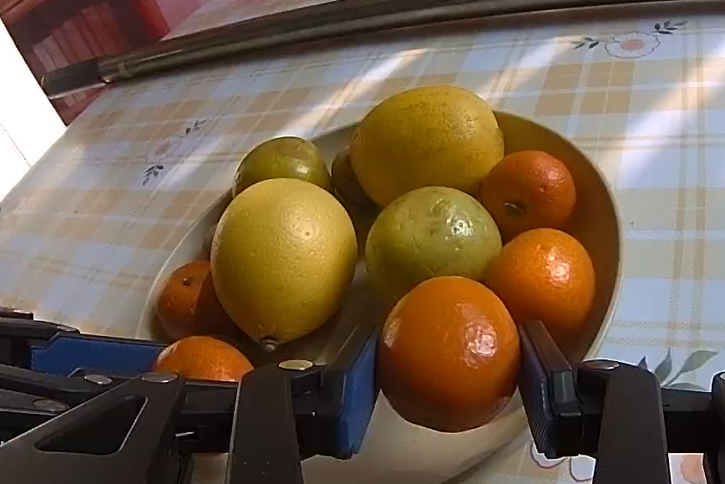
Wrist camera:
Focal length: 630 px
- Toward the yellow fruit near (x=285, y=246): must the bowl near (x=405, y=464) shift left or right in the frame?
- left
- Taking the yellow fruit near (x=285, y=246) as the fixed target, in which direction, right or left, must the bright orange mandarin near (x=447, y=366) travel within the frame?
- left
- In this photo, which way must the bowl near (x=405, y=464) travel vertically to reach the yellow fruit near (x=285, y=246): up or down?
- up
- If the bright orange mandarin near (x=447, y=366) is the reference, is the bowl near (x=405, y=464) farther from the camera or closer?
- farther
